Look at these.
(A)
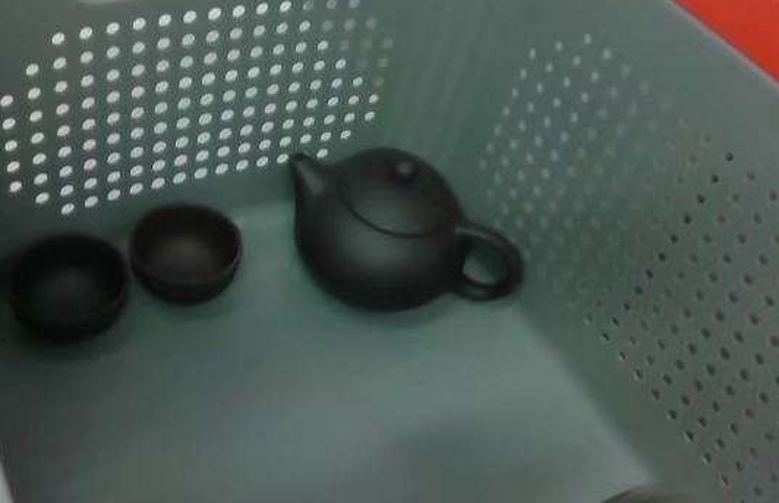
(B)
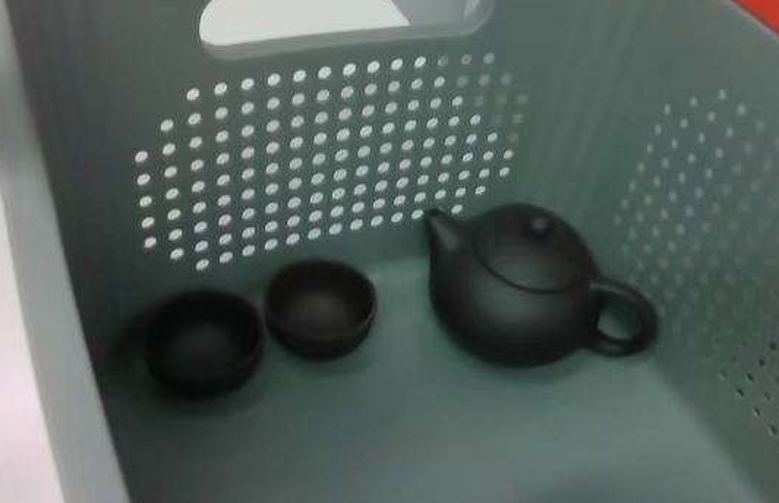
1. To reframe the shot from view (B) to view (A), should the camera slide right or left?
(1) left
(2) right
(2)
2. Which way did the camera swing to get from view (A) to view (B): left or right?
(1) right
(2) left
(2)
